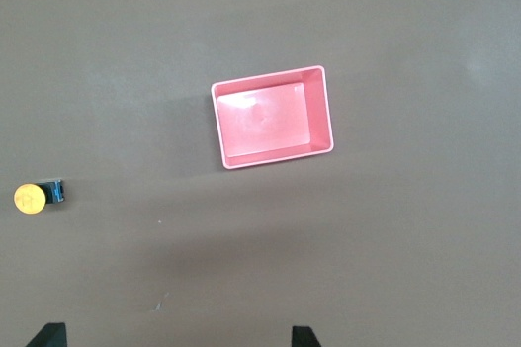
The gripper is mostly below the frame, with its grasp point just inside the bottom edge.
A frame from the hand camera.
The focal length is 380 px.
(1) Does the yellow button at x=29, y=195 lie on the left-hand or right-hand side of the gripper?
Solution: For the yellow button at x=29, y=195, it's left.
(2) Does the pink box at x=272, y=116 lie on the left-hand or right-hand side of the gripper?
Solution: For the pink box at x=272, y=116, it's right.
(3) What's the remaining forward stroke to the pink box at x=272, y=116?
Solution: That'd be 40.2 centimetres.
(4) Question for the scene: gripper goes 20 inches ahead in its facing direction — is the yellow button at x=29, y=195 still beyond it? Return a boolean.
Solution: False
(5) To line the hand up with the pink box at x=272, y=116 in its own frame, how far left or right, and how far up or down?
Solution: Shift 10.7 centimetres right and 12.9 centimetres up.
